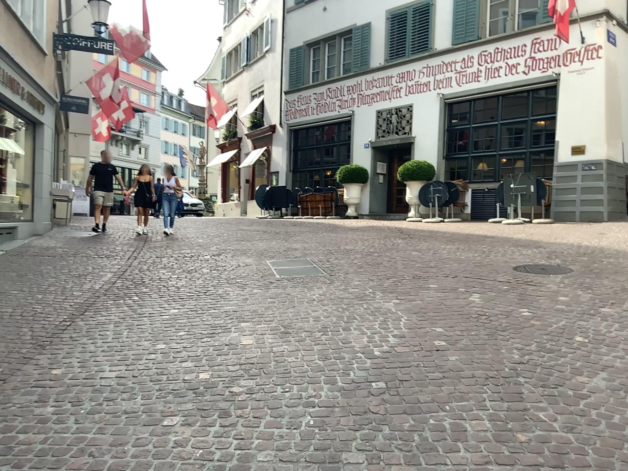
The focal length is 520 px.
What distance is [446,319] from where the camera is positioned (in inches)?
189

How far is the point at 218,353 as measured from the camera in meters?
4.00

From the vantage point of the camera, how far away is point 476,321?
15.4 feet

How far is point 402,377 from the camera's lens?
137 inches

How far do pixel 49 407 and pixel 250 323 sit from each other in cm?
192

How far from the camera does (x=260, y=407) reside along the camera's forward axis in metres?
3.09

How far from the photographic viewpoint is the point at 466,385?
11.0 feet

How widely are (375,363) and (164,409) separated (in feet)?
4.89

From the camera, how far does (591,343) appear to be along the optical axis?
4.06m

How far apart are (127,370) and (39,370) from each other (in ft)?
2.08

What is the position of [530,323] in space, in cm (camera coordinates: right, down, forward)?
(194, 77, 458)

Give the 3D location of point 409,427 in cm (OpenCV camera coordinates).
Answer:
(55, 104, 283)

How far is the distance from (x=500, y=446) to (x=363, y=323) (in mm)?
2137

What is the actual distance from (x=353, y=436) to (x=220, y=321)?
2.36 m

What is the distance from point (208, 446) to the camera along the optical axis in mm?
2660

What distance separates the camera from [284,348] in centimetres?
408

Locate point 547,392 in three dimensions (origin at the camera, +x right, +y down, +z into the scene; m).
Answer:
(1.46, 0.96, 3.21)
